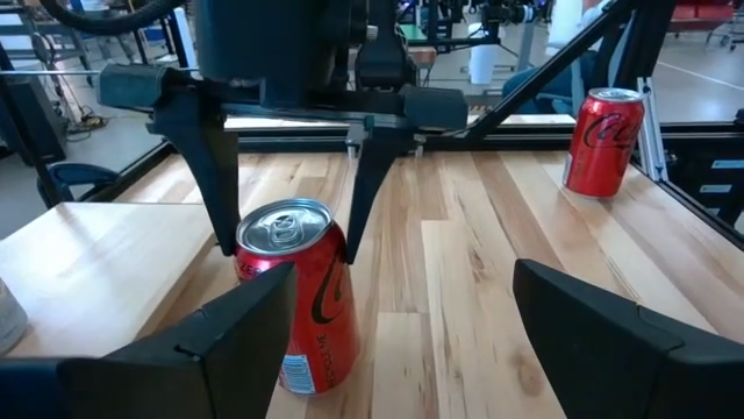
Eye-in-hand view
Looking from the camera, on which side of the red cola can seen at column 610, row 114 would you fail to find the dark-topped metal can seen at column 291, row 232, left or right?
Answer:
Right
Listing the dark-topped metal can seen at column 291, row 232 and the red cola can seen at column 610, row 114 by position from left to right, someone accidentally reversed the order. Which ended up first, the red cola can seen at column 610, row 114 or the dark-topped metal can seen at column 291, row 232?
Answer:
The red cola can
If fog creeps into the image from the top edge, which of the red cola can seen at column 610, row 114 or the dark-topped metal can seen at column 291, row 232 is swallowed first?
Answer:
The red cola can
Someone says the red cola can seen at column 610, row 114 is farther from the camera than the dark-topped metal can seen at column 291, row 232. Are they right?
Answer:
Yes
